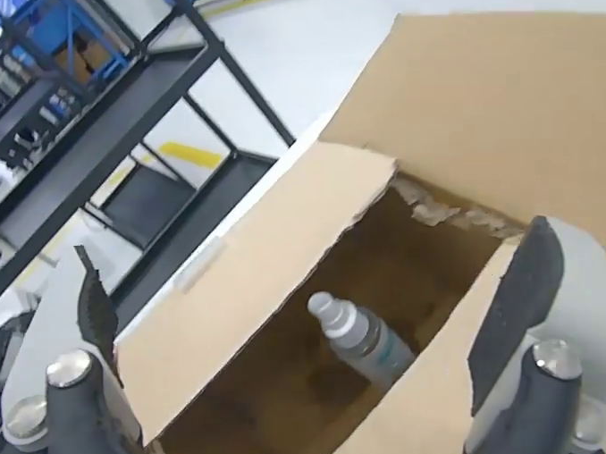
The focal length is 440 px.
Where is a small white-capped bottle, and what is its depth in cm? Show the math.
Position in the image: (360, 342)
Opposite edges: (338, 356), (374, 313)
Size in the image = √((374 - 338)² + (356 - 313)²) = 56 px
Physical size ≈ 3.4 cm
Depth = focal length × physical size / size in the image = 440 × 3.4 / 56 = 26.7 cm
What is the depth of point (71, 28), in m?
3.164
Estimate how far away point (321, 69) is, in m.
2.098
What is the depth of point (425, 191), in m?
0.264
